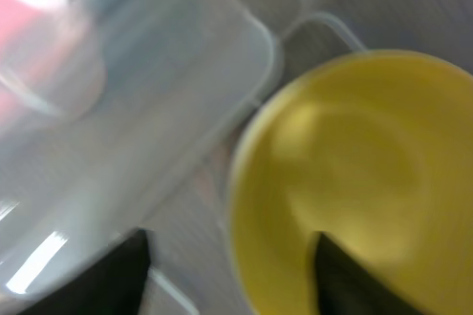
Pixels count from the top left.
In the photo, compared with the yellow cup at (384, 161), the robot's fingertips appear lower.
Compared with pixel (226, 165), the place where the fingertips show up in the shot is lower.
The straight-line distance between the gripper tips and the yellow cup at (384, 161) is 11 cm.
